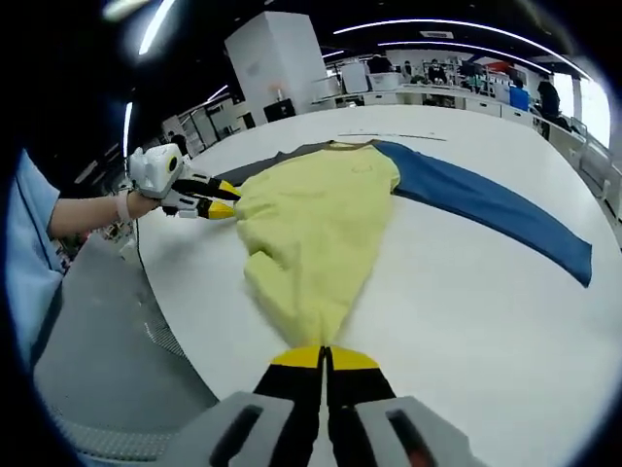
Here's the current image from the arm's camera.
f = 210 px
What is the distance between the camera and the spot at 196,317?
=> ~179 mm
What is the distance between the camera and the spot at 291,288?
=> ~155 mm
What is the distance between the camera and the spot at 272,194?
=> ~285 mm
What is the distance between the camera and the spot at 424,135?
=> ~384 mm
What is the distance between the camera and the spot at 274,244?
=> ~187 mm
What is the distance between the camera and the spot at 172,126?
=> ~3750 mm
